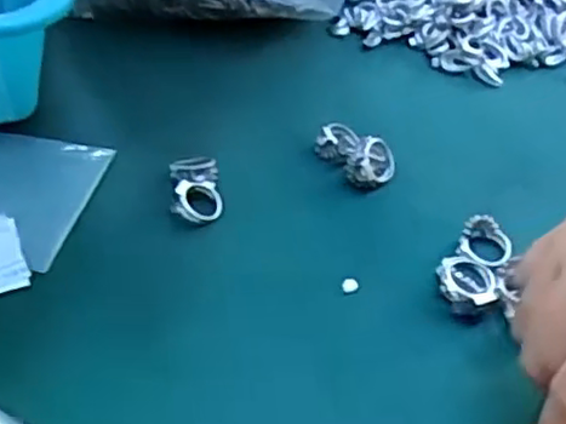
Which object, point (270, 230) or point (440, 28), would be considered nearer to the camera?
point (270, 230)

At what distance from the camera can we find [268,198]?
14.12 inches

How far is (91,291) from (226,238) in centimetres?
6.2

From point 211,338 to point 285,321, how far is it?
0.098ft

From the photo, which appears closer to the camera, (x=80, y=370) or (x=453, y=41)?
(x=80, y=370)

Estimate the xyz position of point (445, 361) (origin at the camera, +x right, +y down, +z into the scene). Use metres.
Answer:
(0.061, 0.056, 0.299)

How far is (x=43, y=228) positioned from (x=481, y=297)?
7.20 inches

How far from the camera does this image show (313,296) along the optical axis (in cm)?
31.9

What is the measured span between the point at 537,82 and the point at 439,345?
193 millimetres

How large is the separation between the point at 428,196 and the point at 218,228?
103 mm

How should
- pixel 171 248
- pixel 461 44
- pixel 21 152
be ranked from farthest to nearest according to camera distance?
1. pixel 461 44
2. pixel 21 152
3. pixel 171 248

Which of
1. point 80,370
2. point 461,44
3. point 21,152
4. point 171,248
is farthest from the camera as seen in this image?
point 461,44

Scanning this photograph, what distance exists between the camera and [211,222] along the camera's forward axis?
1.121ft

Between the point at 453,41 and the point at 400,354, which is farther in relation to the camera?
the point at 453,41

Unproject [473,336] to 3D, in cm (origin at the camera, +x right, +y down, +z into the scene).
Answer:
(7.3, 4.8, 30.5)

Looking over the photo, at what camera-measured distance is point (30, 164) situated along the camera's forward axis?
365 mm

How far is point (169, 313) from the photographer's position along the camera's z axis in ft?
1.028

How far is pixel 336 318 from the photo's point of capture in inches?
12.29

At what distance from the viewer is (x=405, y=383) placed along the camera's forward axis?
0.962 ft

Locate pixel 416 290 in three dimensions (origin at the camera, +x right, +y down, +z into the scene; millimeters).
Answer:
(54, 32, 320)

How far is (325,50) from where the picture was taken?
446mm

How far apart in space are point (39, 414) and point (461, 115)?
0.261 metres

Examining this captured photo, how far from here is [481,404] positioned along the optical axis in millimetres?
285
